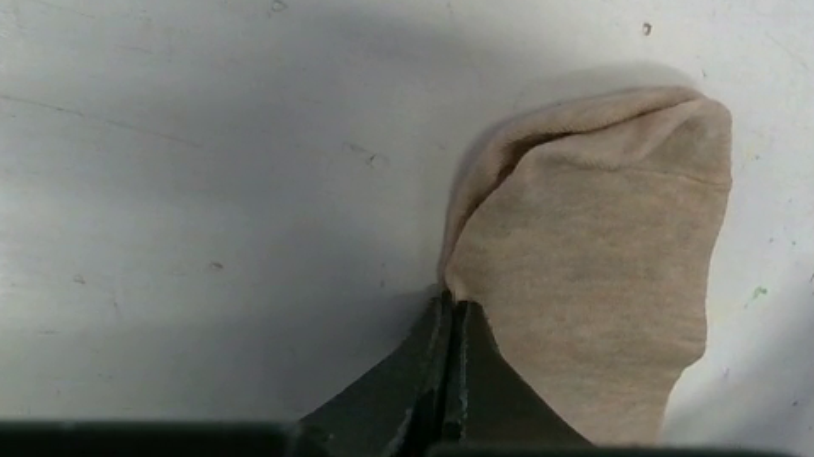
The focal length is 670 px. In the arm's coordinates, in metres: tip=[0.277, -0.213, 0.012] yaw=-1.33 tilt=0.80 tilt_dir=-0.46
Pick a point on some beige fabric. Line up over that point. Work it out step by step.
Beige fabric: at (585, 214)
Spot straight below the gripper: (445, 306)
Error right in the picture ≈ 0.036 m
Error up in the picture ≈ 0.019 m
Picture right, in the arm's axes = (cos(yaw), sin(yaw)) = (cos(-1.33), sin(-1.33)) = (0.238, -0.971)
Picture up, in the arm's axes = (-sin(yaw), cos(yaw)) = (0.971, 0.238)
Move = error right × picture right + error up × picture up = 0.036 × (0.238, -0.971) + 0.019 × (0.971, 0.238) = (0.027, -0.030) m
Target = tip + move = (0.277, -0.213) + (0.027, -0.030) = (0.304, -0.243) m
Distance to move = √(0.027² + (-0.030)²) = 0.040 m
Lined up to begin with (within 0.02 m)? 0.040 ≥ 0.02, so no
